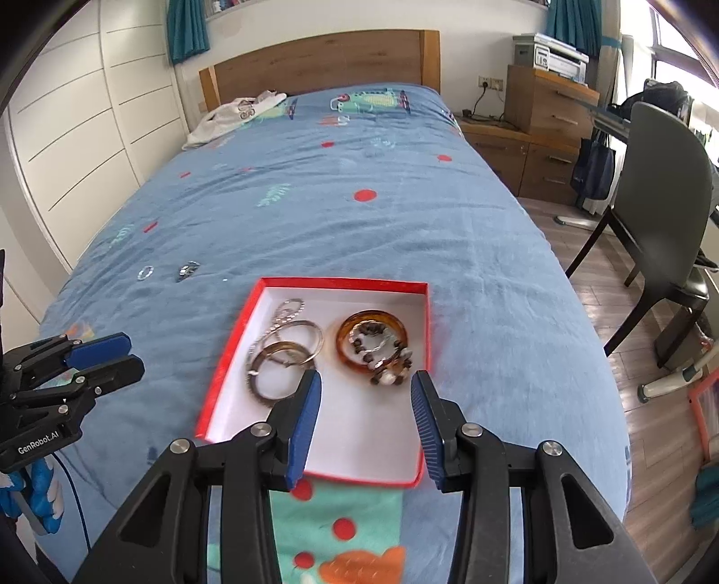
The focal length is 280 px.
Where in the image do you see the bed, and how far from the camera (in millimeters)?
(359, 215), 452 millimeters

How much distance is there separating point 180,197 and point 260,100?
0.94 m

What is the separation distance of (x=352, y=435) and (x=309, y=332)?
0.417ft

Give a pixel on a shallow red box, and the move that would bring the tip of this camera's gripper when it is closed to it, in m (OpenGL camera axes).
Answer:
(233,341), offset (-0.144, -0.002, -0.143)

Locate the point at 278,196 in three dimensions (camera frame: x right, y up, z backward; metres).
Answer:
(-0.185, 0.232, -0.530)

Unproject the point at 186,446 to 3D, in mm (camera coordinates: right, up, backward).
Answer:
(-54, -42, -62)

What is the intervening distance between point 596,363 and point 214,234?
0.64m

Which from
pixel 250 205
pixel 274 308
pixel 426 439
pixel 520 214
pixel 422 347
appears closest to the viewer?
pixel 426 439

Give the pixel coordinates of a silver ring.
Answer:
(145, 272)

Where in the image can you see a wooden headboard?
(324, 63)

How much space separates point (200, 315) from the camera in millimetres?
331

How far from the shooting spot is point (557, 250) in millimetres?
1131

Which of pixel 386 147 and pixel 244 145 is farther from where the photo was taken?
pixel 244 145

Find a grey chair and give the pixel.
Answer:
(665, 197)

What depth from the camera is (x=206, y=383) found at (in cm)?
26.8

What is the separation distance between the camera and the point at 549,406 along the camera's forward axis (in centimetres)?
21.9

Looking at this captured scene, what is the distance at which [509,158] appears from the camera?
4.156ft

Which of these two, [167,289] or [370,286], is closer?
[370,286]

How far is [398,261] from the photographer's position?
366 mm

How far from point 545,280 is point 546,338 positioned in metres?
0.11

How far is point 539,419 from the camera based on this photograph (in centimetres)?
21.2

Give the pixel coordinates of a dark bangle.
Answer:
(270,373)

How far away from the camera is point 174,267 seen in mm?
408
